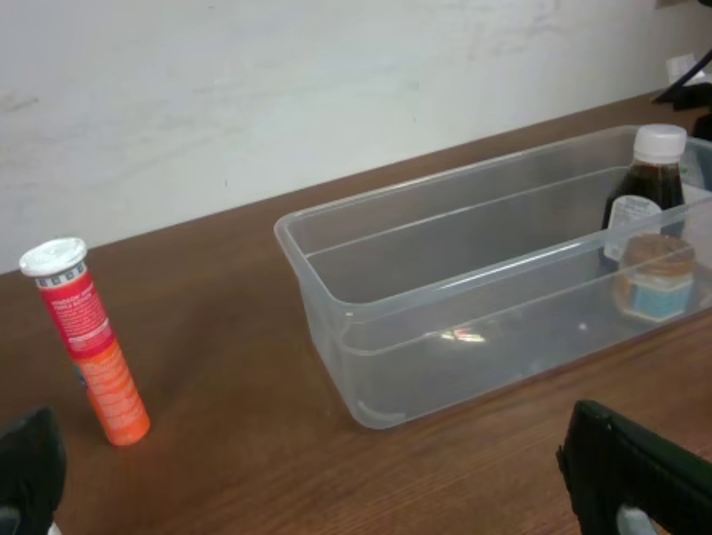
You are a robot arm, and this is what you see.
Q1. How far should the end effector advance along its axis to be level with the box seen at (456, 279)? I need it in millimetres. No need to be exact.
A1. 170 mm

Q2. Must the end effector translate rightward to align with the box seen at (456, 279)? Yes or no?
A2. yes

Q3. Still short of the small jar seen at (656, 265) after the jaws advance 400 mm straight ahead? Yes or no?
A3. no

Q4. Should you shift left or right to be lined up with the small jar seen at (656, 265)?
A4. right

